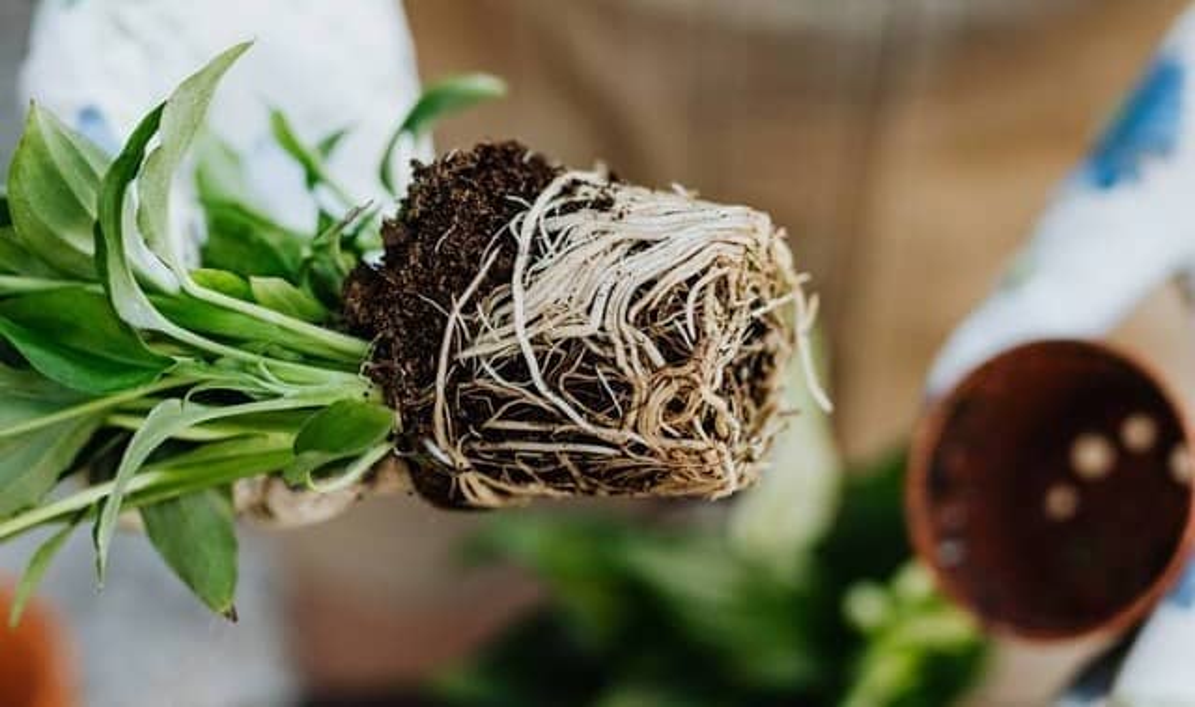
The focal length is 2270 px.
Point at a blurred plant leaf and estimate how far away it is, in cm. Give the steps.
Location: (435, 110)
Opposite edges: (378, 170), (486, 73)
Span in the image = √((486 − 378)² + (170 − 73)²) = 145 px
True span ≈ 3.9 cm
Depth = focal length × true span / span in the image = 2270 × 3.9 / 145 = 61.1 cm
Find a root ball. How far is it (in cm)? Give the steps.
Location: (577, 332)
Opposite edges: (346, 299), (787, 362)
Span in the image = √((787 − 346)² + (362 − 299)²) = 445 px
True span ≈ 10.4 cm
Depth = focal length × true span / span in the image = 2270 × 10.4 / 445 = 53.1 cm
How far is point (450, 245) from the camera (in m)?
0.532
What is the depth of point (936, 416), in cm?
69.3
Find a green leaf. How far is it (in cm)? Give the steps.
Location: (159, 435)
Opposite edges: (92, 532), (335, 392)
Span in the image = √((335 − 92)² + (532 − 392)²) = 280 px
True span ≈ 6.3 cm
Depth = focal length × true span / span in the image = 2270 × 6.3 / 280 = 51.1 cm
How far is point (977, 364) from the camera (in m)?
0.700
